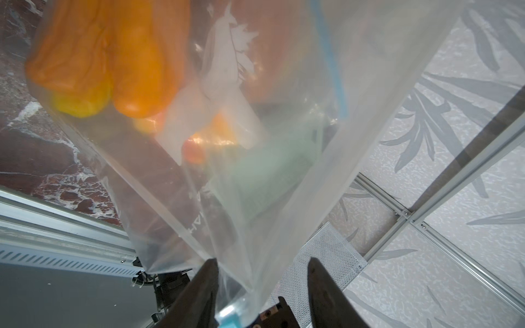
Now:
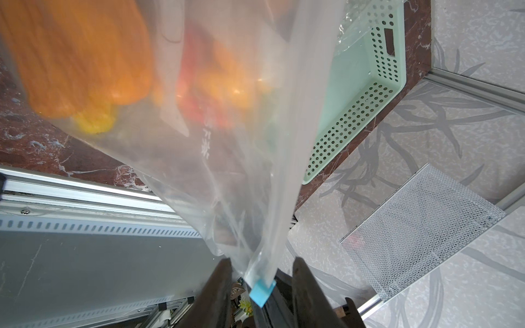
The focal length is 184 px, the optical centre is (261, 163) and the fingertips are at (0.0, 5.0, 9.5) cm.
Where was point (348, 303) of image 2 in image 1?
[280, 302]
